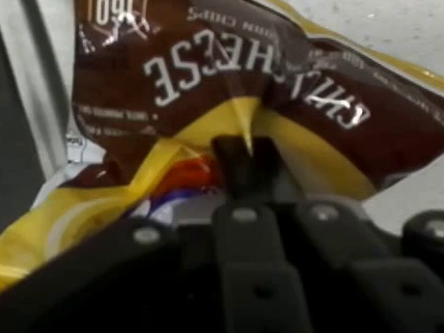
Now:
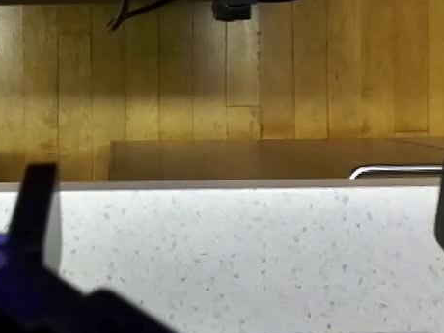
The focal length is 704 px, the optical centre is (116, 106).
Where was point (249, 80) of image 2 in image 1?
out of view
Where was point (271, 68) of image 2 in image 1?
out of view
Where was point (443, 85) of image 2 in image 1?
out of view
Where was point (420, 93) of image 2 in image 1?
out of view
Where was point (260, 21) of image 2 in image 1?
out of view
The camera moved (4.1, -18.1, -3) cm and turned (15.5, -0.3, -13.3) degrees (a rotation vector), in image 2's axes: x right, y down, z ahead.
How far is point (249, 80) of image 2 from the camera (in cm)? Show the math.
Same point in image 1: out of view, so can't triangulate
Estimated depth ~ 122.7 cm
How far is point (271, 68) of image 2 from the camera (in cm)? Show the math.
Same point in image 1: out of view, so can't triangulate
Estimated depth ~ 122.6 cm
